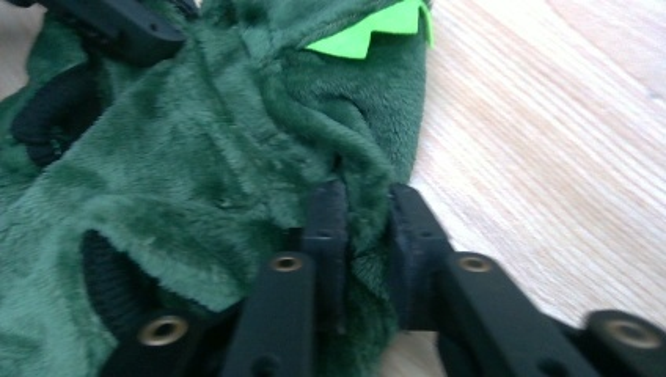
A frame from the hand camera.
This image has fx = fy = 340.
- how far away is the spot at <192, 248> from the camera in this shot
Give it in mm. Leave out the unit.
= 83
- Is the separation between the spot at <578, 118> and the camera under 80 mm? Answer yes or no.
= no
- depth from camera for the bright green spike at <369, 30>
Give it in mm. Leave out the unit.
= 102
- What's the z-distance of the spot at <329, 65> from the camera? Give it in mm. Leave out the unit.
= 106
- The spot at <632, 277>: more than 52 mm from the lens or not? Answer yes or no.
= yes
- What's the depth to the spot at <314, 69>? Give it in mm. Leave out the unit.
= 106
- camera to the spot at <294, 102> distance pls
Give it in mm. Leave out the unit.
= 103
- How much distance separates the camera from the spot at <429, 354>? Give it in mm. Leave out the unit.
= 90
